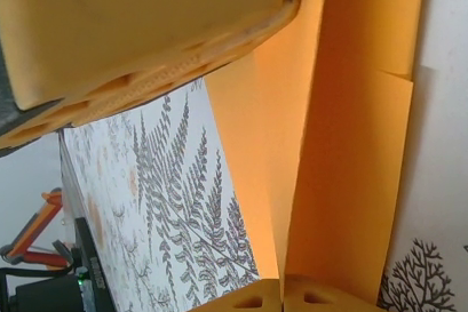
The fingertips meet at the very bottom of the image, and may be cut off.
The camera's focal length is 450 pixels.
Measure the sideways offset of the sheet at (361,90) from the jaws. Around 0.5 inches to the right.
